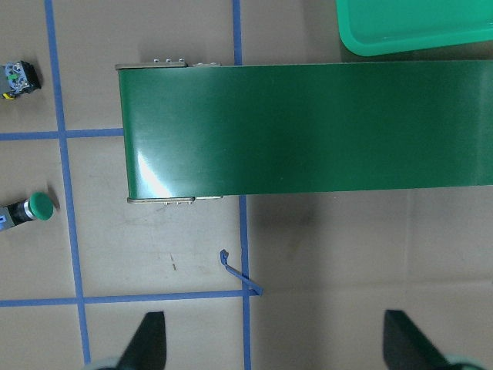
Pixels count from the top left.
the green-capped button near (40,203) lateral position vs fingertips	left 0.282 m
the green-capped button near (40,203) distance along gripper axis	0.303 m
